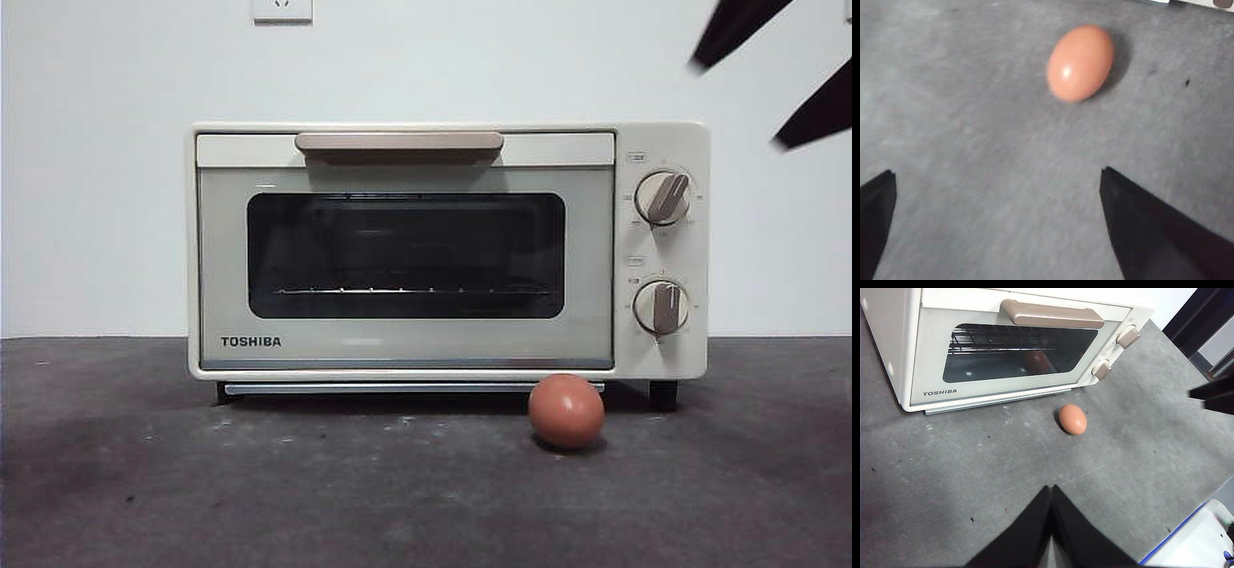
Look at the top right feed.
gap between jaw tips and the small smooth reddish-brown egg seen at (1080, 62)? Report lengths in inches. ~6.9 inches
